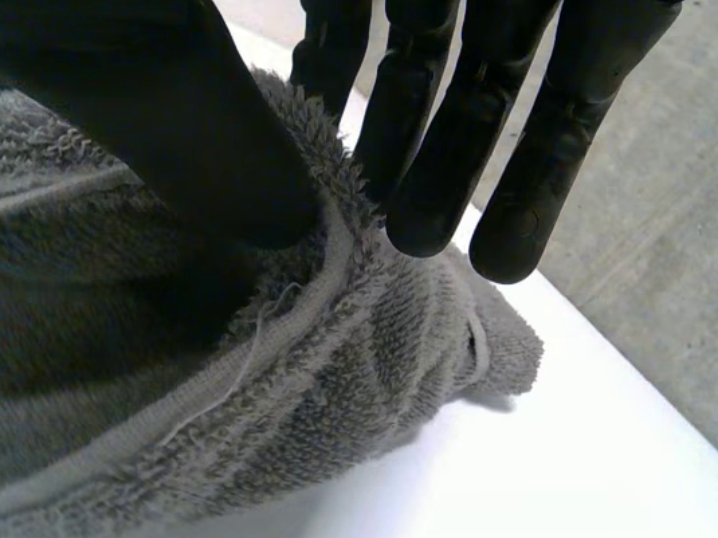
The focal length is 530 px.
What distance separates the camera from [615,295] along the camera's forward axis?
597mm

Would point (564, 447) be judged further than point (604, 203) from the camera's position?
No

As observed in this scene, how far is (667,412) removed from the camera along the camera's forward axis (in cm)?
52.5

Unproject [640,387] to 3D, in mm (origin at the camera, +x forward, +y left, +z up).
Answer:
(537, -284, -119)

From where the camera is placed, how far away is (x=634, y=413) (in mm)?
475

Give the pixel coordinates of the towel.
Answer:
[122,409]

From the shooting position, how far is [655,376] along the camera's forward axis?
1.863ft

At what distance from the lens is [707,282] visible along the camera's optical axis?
54.0 cm

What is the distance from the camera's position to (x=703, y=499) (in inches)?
16.85

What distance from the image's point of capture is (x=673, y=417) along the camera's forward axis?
0.525 meters

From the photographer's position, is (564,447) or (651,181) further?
(651,181)

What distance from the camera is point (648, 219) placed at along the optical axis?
0.577m

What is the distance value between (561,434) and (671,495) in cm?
10.8

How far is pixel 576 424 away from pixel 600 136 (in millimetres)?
362

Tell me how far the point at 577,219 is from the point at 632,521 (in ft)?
1.207

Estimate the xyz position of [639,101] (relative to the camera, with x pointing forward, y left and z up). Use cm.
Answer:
(58.7, -30.9, 18.5)
